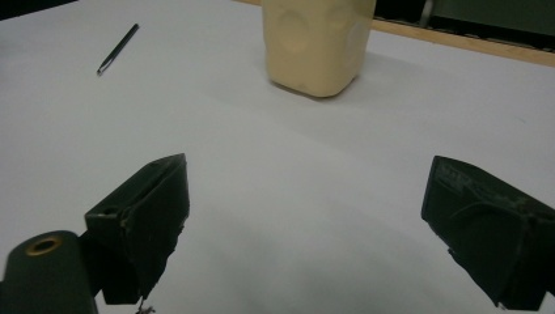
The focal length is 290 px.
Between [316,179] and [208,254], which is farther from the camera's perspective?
[316,179]

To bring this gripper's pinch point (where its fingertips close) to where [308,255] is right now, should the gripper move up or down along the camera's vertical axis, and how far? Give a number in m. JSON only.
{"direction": "down", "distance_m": 0.050}

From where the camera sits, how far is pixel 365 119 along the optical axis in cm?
25.1

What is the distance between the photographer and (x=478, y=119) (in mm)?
247

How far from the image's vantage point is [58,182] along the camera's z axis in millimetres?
208

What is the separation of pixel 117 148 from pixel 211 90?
10.6 cm

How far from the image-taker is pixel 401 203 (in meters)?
0.187

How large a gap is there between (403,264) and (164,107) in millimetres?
237

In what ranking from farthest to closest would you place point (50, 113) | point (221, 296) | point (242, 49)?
point (242, 49) > point (50, 113) > point (221, 296)

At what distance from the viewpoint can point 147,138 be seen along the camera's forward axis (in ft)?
0.791

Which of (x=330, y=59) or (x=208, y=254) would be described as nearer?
(x=208, y=254)

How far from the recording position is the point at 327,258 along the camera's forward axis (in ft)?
0.530

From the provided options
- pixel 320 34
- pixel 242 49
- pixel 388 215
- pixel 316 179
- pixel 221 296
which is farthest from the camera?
pixel 242 49

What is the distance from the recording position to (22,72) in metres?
0.330

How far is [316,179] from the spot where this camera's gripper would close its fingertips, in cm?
9.3

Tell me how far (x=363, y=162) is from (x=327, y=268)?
0.290ft

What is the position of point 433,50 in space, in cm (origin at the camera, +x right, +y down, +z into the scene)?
(19.1, -12.9, 34.4)

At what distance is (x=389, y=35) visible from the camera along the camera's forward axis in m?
0.377

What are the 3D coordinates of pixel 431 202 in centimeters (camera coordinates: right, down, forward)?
(4.7, 1.4, 8.6)

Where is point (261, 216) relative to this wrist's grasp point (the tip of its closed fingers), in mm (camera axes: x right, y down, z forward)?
(-19, 32, 70)

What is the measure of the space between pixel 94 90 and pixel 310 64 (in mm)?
228

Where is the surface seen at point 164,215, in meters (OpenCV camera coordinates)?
(-0.030, 0.016, 0.076)

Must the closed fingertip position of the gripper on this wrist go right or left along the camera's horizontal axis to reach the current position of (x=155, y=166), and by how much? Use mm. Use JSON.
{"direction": "left", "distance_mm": 44}

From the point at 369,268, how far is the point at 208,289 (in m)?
0.088

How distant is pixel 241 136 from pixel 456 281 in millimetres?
174

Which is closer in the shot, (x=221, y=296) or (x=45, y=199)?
(x=221, y=296)

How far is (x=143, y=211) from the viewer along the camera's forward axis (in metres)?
0.067
